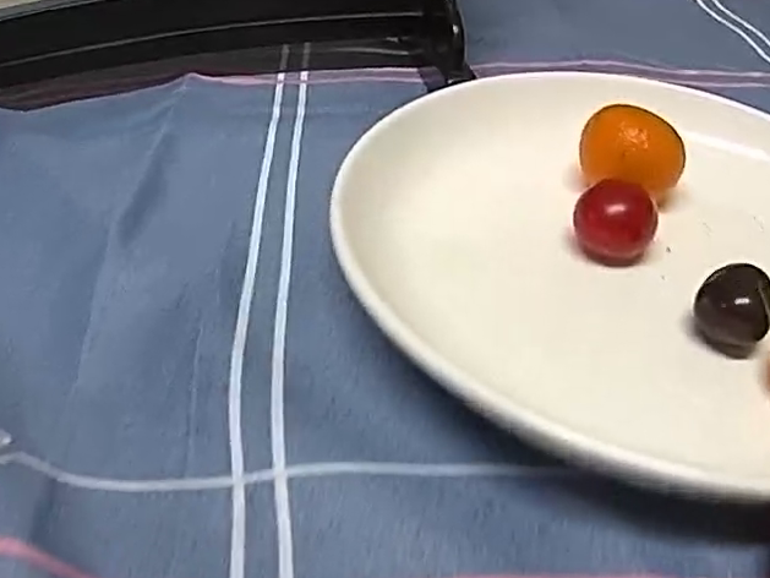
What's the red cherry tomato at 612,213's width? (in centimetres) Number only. 3.1
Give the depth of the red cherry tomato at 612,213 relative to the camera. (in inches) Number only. 10.4
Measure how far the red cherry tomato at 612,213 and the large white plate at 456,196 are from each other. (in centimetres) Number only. 6.7
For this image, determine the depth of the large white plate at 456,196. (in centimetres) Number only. 29.8
